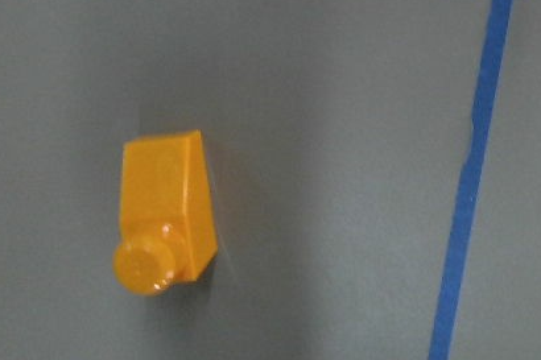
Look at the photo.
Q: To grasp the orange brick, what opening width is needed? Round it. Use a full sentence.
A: To grasp the orange brick, the gripper must open about 4 centimeters.
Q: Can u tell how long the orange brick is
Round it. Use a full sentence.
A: The true length of the orange brick, not its pixel size, is 7 centimeters.
